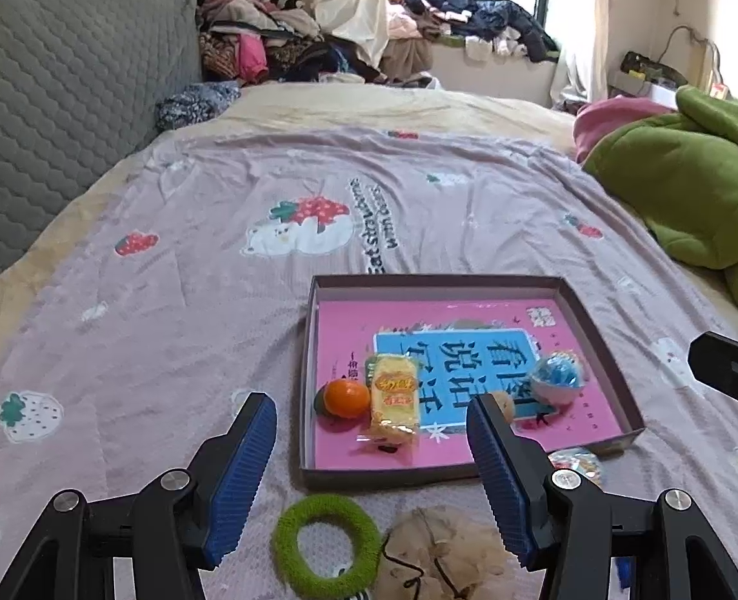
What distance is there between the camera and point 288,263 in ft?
1.584

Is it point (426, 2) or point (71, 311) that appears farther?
point (426, 2)

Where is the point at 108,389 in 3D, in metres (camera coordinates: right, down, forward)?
(-0.250, 0.086, 0.316)

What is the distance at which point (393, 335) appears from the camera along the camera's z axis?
40.4cm

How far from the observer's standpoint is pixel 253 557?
0.226m

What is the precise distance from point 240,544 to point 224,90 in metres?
1.412

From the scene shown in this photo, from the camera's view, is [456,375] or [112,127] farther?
[112,127]

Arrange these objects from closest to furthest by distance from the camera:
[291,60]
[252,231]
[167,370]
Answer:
[167,370] < [252,231] < [291,60]

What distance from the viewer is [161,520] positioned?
0.061 m

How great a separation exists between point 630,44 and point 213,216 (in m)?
3.340

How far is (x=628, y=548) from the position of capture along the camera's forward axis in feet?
0.197

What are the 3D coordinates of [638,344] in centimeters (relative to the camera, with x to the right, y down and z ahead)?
(32.4, 5.4, 39.8)

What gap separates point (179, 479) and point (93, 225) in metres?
0.641

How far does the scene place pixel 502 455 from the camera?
8.7 cm

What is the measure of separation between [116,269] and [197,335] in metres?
0.191

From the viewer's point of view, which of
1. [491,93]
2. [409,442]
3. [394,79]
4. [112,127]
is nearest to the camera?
[409,442]

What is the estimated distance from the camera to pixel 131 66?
2.785 feet

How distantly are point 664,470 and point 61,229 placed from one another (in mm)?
907

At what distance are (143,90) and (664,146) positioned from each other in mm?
1345

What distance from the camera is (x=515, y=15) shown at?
86.19 inches

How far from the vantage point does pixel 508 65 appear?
2.374 meters

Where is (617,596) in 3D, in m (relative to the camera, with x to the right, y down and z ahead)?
(0.181, 0.219, 0.188)

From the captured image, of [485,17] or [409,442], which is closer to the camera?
[409,442]
